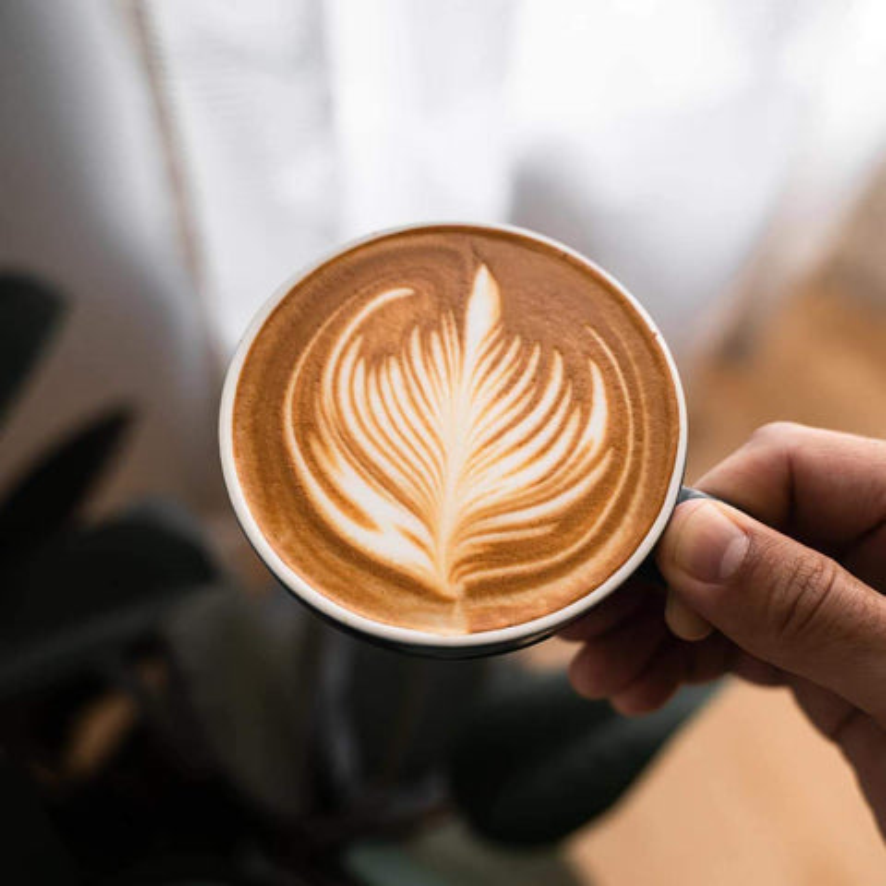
need width of the cup of coffee at pixel (453,438)
Answer in inches. Use a full sentence. Side to side, the width of the cup of coffee at pixel (453,438) is about 3.7 inches.
